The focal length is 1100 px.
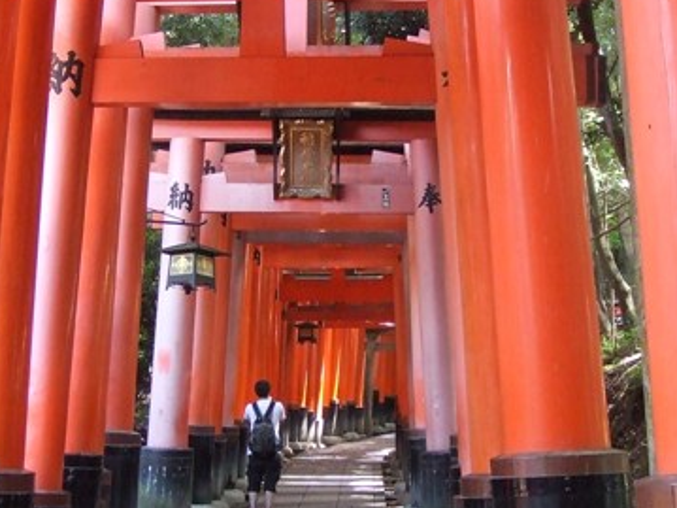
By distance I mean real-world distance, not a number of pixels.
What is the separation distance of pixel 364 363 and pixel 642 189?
134 ft

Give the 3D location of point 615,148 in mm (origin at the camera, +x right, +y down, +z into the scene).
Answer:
(2812, -1073, 11283)

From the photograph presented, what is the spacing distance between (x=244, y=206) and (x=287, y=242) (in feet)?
19.1

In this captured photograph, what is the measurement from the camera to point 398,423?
76.2ft

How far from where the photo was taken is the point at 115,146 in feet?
32.7

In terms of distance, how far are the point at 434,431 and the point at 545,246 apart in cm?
761

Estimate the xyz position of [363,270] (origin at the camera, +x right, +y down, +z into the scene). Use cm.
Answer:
(64, 45, 2916)

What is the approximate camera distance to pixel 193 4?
11583mm

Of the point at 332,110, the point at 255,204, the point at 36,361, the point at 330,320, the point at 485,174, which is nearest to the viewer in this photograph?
the point at 485,174

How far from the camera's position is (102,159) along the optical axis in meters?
9.92

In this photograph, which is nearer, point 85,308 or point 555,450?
point 555,450

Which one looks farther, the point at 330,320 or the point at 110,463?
the point at 330,320

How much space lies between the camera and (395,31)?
1702cm

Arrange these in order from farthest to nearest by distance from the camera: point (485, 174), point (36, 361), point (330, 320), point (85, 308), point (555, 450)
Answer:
point (330, 320) > point (85, 308) > point (36, 361) > point (485, 174) > point (555, 450)

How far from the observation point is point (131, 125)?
11.4 metres

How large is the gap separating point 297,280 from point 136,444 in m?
18.3

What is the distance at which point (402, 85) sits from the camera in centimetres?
944

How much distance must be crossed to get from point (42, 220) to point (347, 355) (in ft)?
111

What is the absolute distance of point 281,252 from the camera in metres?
23.2

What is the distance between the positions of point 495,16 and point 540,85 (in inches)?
17.1

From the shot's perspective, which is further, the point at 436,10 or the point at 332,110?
the point at 332,110

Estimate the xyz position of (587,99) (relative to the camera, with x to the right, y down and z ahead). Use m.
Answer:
(1.89, -1.18, 8.46)

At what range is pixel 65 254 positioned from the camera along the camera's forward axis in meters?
7.75
